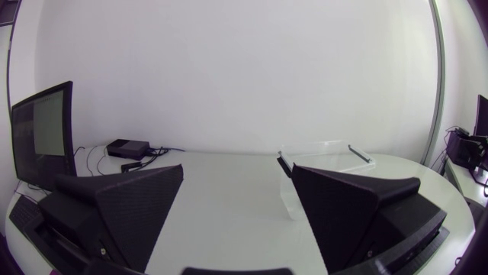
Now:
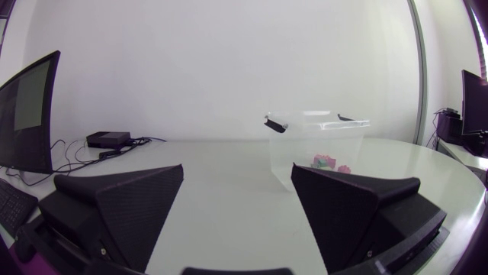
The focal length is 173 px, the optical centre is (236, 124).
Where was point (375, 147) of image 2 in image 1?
[382, 167]
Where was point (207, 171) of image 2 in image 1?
[223, 192]
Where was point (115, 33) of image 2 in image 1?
[128, 42]
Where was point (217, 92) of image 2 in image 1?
[234, 108]
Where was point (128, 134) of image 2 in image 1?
[147, 144]
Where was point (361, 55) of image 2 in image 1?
[380, 71]
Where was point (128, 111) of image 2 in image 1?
[146, 121]
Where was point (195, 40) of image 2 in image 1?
[212, 53]
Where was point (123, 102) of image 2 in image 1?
[141, 112]
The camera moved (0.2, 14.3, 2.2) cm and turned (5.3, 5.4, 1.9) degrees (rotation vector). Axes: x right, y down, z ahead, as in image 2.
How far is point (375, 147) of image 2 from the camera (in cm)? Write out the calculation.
Match in image 1: (382, 167)
Lens distortion: too large to triangulate
Estimated depth ≈ 64.4 cm
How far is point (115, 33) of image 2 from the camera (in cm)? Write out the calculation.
Match in image 1: (128, 42)
Lens distortion: too large to triangulate
Estimated depth ≈ 67.6 cm
